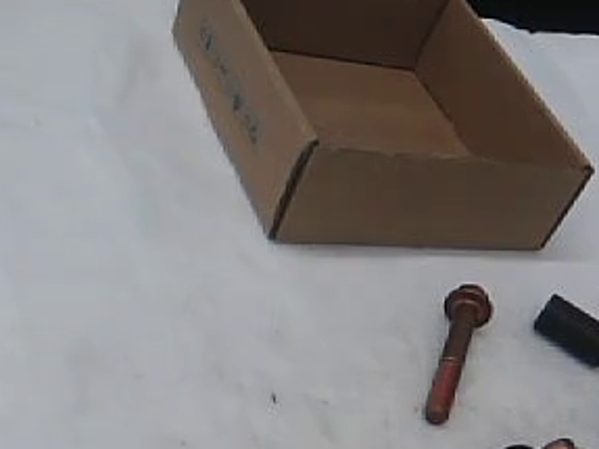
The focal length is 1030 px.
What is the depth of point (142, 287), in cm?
36.6
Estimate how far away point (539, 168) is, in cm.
44.3
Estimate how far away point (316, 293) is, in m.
0.401
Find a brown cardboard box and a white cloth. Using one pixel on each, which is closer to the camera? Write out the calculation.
Brown cardboard box: at (376, 122), depth: about 51.8 cm
White cloth: at (38, 424), depth: about 30.7 cm
Depths: 30.7 < 51.8
Closer: white cloth
